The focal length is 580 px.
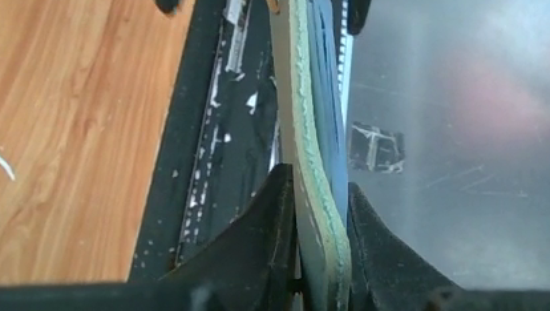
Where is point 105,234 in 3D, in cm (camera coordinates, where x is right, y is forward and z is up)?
(-12.7, 45.1, -5.9)

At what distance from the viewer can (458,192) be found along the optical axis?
1.824ft

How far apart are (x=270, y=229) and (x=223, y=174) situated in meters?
0.389

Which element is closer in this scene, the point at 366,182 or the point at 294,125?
the point at 294,125

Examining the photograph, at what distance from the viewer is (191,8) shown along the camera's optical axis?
0.534 meters

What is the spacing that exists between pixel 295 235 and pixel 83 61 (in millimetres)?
418

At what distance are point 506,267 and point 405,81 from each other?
20.8 centimetres

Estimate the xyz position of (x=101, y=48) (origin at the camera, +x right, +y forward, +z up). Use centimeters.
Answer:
(-14.6, 49.5, 9.1)

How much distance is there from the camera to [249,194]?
495 millimetres

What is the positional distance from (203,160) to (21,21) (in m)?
0.187

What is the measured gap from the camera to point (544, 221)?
577mm

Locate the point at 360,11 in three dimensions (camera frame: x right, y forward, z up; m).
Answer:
(0.022, 0.144, 0.037)

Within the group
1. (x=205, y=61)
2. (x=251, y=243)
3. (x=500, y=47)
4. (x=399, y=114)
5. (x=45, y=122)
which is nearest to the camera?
(x=251, y=243)

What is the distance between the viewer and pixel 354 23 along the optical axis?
0.149m

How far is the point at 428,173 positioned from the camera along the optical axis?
552 millimetres

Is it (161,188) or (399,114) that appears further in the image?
(399,114)

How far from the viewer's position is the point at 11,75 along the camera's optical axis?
46.6 centimetres

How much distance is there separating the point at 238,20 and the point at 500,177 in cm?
30.9

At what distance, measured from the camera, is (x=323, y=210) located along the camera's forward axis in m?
0.104

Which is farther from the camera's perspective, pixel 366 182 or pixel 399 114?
pixel 399 114

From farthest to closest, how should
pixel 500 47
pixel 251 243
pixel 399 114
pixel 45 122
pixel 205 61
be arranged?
pixel 500 47 → pixel 399 114 → pixel 205 61 → pixel 45 122 → pixel 251 243

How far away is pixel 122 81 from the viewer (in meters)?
0.492

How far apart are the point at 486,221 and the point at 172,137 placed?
12.29 inches
